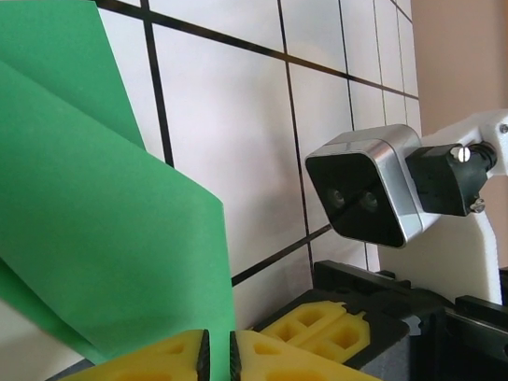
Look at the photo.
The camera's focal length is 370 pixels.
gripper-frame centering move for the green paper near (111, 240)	left: 2.8 centimeters and up: 2.3 centimeters
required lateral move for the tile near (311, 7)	right
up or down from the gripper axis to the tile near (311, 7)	up
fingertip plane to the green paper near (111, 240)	1.4 centimeters
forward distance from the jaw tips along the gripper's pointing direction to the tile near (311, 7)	19.2 centimeters
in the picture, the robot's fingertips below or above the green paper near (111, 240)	below
